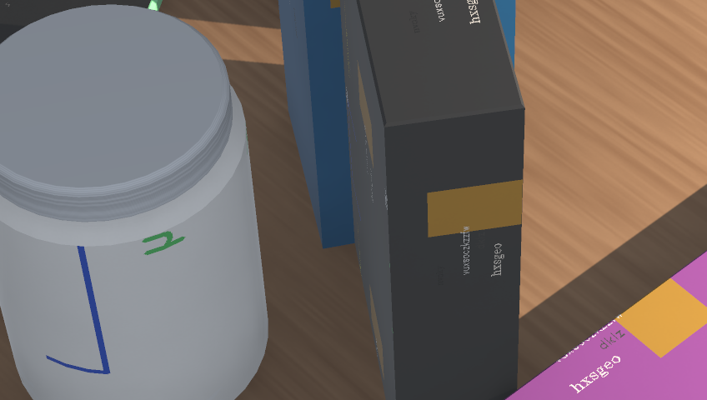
From where this photo was taken, how far away is the jar @ (126,212) in millimetres? Answer: That's 634 mm.
From where this photo was taken, how far away is pixel (654,236) in millimetres? Answer: That's 769 mm.
From where this photo was taken, how far away is pixel (192,262) in millimetres? Answer: That's 658 mm.
From where this photo was taken, how far away is pixel (75,397) in millimetres? Answer: That's 701 mm.
From where this photo was taken, how far away is pixel (78,176) in millimetres? Answer: That's 630 mm.
From where this photo was taken, how far away is pixel (124,372) in millimetres? Answer: That's 685 mm.
